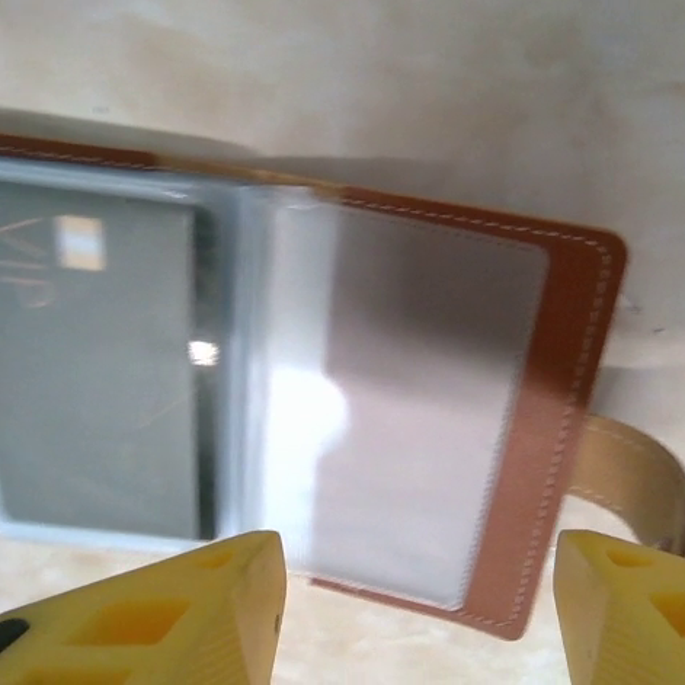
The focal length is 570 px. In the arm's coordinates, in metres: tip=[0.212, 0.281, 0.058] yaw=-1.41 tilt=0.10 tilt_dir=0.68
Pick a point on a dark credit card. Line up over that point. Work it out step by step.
Dark credit card: at (83, 365)
Where the gripper would land: (426, 431)
Offset right in the image: about -0.077 m
Offset up in the image: about 0.015 m
Image right, in the arm's axes = (cos(yaw), sin(yaw)) = (cos(-1.41), sin(-1.41)) = (0.160, -0.987)
Image up, in the arm's axes = (-sin(yaw), cos(yaw)) = (0.987, 0.160)
Move = offset right * image right + offset up * image up = -0.077 * (0.160, -0.987) + 0.015 * (0.987, 0.160) = (0.002, 0.078) m
New position = tip + move = (0.212, 0.281) + (0.002, 0.078) = (0.214, 0.359) m
Length of the move = sqrt(0.002^2 + 0.078^2) = 0.078 m
Lined up before the move (within 0.02 m)? 0.078 >= 0.02, so no
